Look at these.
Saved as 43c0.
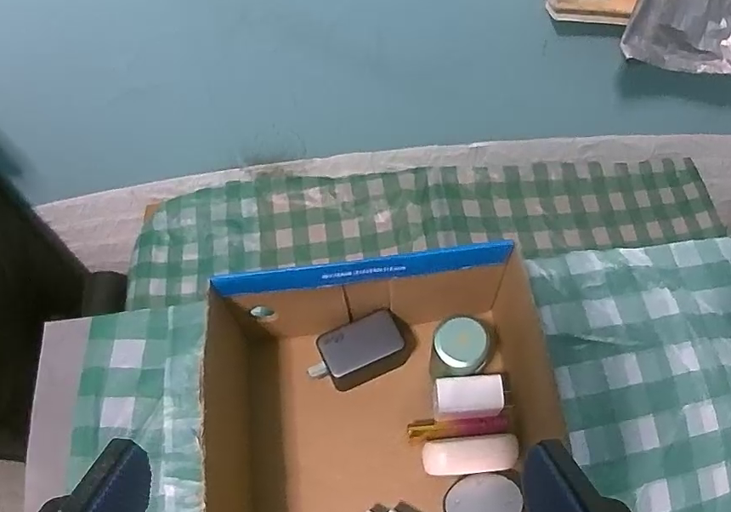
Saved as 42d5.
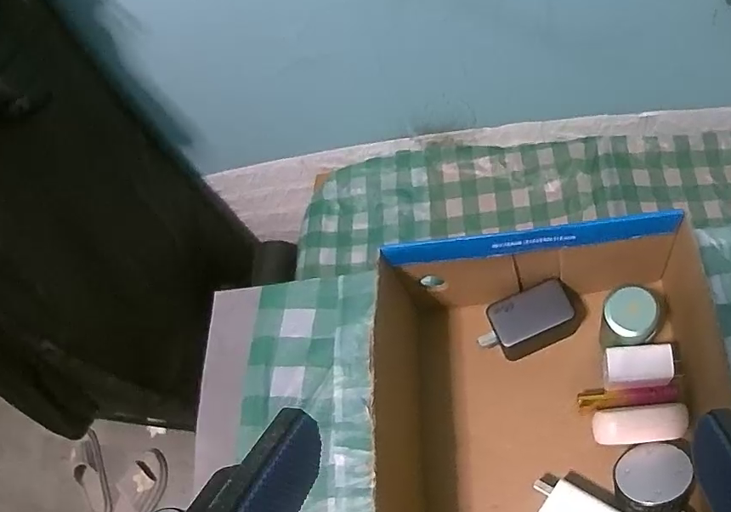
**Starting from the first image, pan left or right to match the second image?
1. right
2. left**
2.

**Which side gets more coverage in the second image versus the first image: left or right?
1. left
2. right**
1.

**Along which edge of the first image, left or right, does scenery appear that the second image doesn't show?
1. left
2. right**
2.

